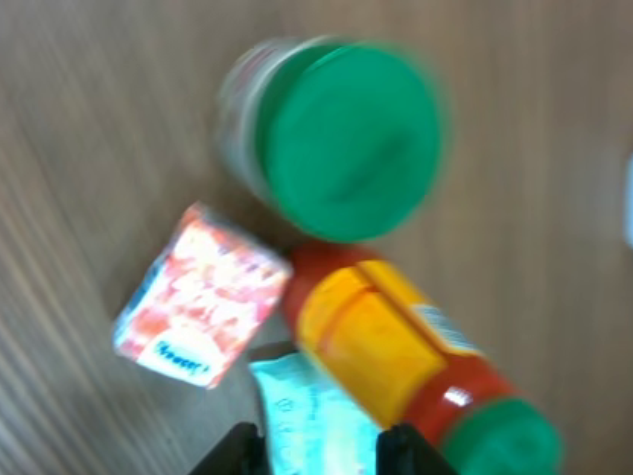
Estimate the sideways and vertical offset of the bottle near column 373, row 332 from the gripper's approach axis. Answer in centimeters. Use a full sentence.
In gripper coordinates, pointing the fingers straight at the bottle near column 373, row 332 calls for a shift of 1.8 centimeters right and 3.2 centimeters down.
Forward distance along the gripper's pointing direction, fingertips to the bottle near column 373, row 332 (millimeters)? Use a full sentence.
Projected onto the approach axis, the distance from the fingertips to the bottle near column 373, row 332 comes to 92 millimeters.
